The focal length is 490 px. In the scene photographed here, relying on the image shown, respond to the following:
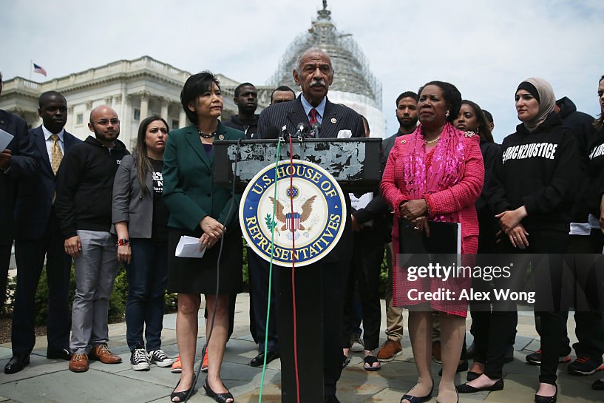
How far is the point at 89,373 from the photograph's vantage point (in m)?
3.70

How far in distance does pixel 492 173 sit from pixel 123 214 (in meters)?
2.93

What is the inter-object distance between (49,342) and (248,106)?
111 inches

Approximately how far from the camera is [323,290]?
2598 mm

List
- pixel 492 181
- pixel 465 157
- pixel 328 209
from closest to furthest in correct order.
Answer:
pixel 328 209
pixel 465 157
pixel 492 181

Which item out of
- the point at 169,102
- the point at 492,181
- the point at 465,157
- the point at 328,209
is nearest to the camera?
the point at 328,209

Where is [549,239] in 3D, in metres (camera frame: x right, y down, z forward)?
(1.64, 0.25, 3.17)

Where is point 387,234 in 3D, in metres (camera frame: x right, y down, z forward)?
(0.74, 0.28, 4.19)

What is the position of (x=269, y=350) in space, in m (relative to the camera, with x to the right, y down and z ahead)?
(-0.27, 1.23, 4.06)

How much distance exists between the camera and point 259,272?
407cm

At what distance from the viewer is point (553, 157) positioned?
10.6 feet

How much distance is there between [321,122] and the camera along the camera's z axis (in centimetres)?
294

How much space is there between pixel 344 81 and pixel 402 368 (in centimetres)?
5429

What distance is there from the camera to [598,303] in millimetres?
3626

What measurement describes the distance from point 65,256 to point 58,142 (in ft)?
3.50

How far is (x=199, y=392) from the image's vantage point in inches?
126

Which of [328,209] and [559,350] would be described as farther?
[559,350]

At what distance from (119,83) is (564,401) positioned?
53213 mm

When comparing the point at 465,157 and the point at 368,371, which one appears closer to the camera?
the point at 465,157

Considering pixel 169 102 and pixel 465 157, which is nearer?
pixel 465 157

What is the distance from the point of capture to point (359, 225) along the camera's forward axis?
3749mm

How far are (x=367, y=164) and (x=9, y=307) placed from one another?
6052 millimetres

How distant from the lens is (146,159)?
13.6 ft
